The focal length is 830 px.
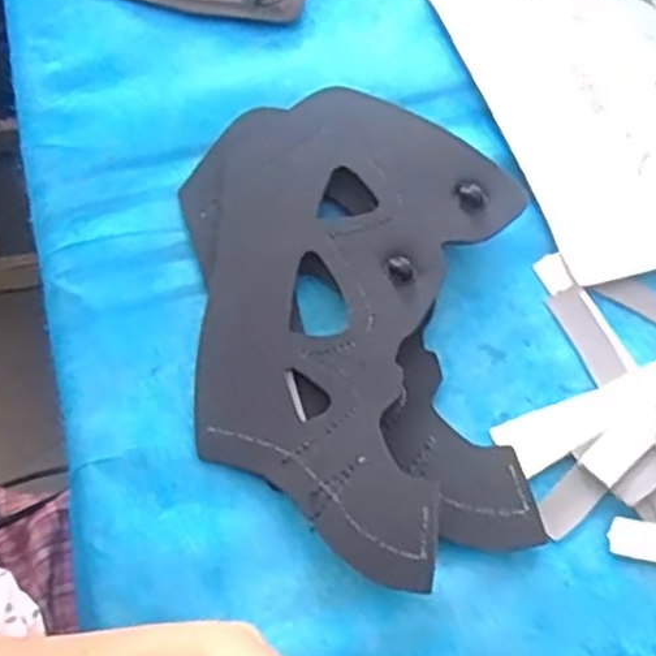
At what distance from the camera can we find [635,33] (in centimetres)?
42.2

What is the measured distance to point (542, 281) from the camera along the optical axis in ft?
1.115

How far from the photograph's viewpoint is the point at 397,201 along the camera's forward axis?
13.52 inches

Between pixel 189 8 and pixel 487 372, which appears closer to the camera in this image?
pixel 487 372

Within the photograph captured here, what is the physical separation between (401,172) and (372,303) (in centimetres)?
6.4

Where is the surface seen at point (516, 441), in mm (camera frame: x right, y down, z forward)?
(68, 41, 301)

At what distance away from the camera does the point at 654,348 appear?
1.057 feet

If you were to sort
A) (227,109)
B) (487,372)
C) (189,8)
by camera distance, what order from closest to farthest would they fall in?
(487,372) < (227,109) < (189,8)

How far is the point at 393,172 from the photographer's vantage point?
35.2 cm

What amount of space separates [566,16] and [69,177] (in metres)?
0.262

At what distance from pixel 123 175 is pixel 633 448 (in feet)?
0.808

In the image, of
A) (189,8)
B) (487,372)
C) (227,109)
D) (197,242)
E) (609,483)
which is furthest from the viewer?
(189,8)

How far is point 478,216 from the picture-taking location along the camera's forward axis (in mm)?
331

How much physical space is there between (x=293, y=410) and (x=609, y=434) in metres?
0.114

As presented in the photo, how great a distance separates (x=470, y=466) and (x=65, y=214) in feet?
0.690

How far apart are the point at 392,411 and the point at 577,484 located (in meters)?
0.069

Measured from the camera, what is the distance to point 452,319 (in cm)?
33.3

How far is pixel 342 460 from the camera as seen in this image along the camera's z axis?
29.0 cm

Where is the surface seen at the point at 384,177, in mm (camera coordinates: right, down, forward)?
(24, -63, 351)

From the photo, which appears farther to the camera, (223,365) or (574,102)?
(574,102)

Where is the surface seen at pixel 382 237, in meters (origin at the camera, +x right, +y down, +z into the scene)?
(0.022, -0.037, 0.338)

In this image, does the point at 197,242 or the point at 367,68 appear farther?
the point at 367,68

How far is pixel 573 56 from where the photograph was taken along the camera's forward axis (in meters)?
0.409
